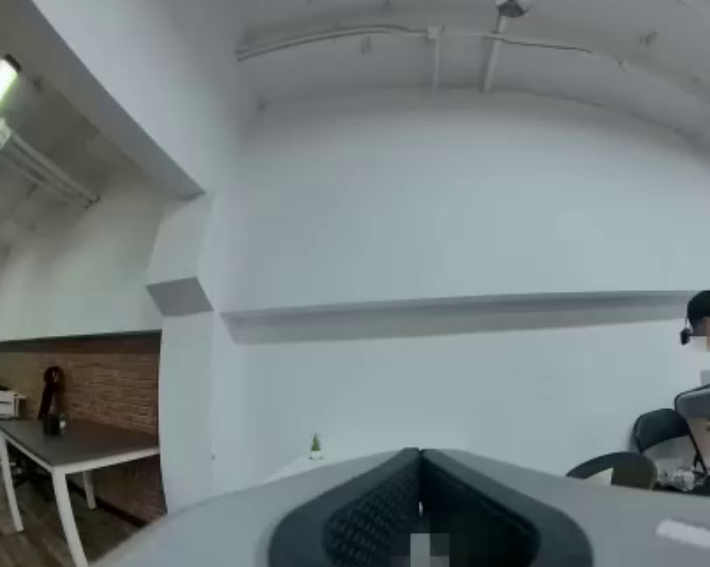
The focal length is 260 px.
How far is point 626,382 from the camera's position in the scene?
93.7 centimetres

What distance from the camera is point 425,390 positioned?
1219 mm

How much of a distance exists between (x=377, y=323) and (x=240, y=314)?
76.4 cm

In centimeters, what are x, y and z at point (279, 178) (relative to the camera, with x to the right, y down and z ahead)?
(-49.2, -66.5, 170.2)

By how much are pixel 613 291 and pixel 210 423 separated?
2.246 m

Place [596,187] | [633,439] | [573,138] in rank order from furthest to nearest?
[573,138] → [596,187] → [633,439]

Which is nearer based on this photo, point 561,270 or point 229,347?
point 561,270

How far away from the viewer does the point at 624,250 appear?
1054mm

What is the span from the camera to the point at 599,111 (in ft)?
4.808

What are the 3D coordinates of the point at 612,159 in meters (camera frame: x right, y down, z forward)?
(1.740, -0.985, 1.282)

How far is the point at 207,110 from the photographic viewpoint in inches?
58.81

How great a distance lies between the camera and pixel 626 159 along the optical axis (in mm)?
1262

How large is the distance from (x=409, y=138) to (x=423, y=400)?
5.187ft

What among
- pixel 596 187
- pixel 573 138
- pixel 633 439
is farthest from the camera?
pixel 573 138

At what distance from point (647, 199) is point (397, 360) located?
202.6 cm

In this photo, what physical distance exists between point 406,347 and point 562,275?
0.913 metres

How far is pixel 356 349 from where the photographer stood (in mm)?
1376

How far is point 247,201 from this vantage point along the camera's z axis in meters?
1.691

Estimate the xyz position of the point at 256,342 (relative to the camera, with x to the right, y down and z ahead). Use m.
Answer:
(-0.577, 0.327, 1.526)

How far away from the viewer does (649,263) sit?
0.987 meters

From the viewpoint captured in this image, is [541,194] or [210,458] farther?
[541,194]

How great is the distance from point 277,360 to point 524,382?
1339 millimetres
